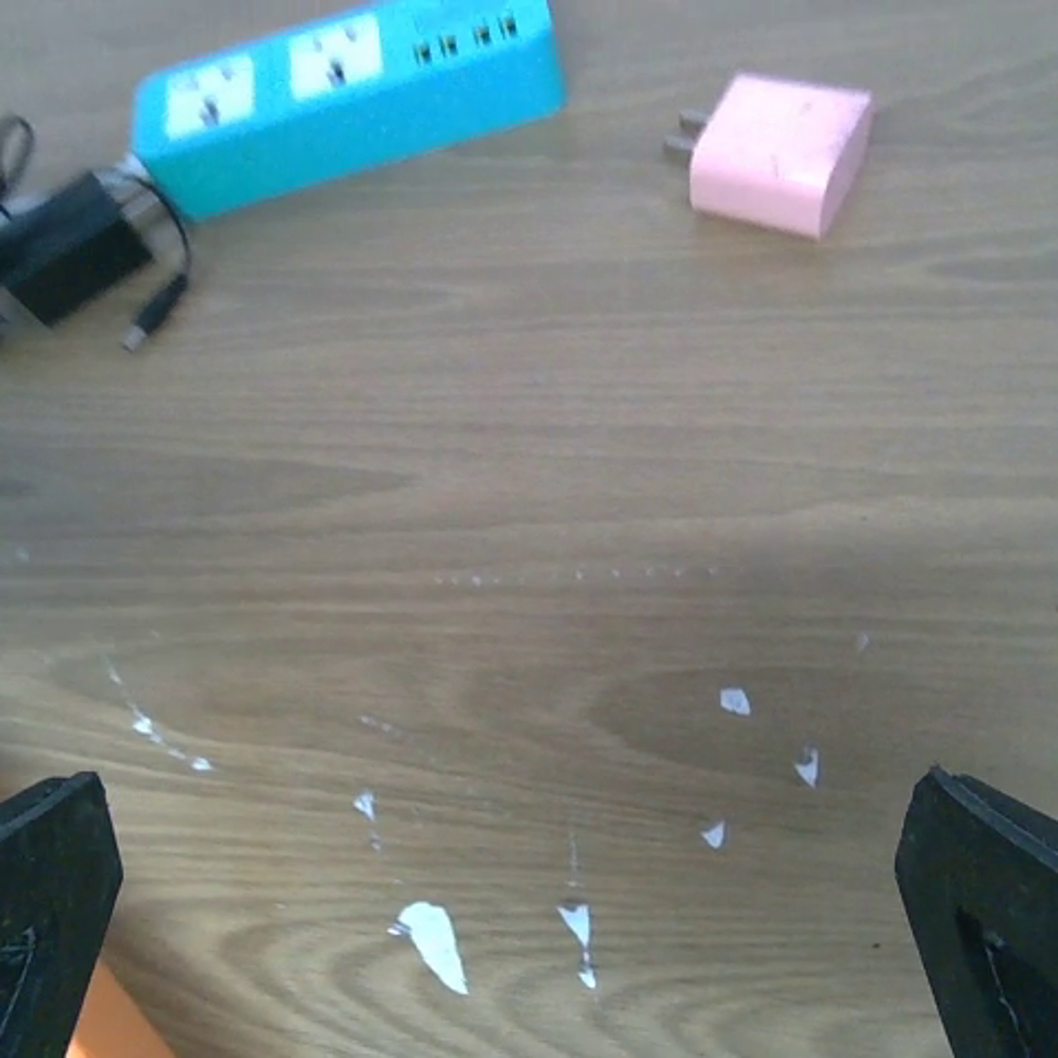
One statement says the teal power strip is right of the image centre; another says it is left. Which should be accepted, the second or the first? The second
Camera's view: is leftward or rightward the way to push the plug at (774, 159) so it ends up touching the teal power strip? Leftward
Tapping the plug on its left edge sends it which way, toward the centre or away from the centre of the image? Away from the centre
